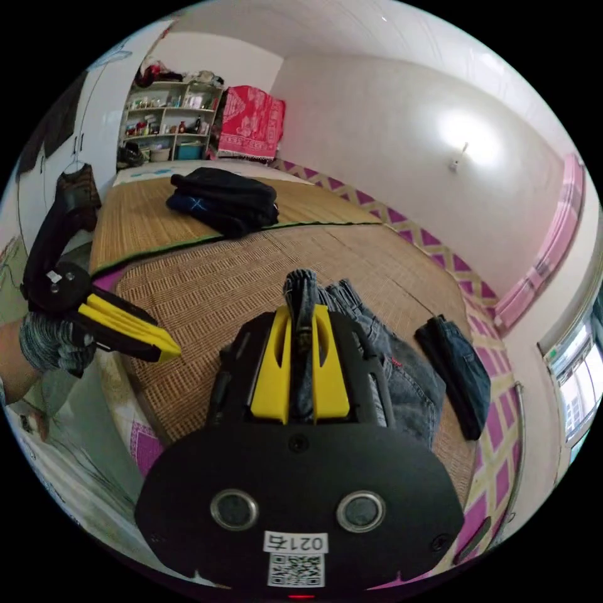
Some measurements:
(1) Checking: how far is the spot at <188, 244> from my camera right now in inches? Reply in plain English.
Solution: That's 14.4 inches.
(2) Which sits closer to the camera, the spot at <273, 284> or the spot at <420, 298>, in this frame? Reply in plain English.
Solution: The spot at <273, 284> is the nearer one.
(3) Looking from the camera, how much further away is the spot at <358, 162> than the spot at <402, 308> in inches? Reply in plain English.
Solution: The spot at <358, 162> sits 39.9 inches further back.
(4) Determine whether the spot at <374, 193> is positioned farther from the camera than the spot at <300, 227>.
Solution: Yep.
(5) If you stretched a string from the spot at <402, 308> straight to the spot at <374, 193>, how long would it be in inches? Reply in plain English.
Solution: ~67.5 inches
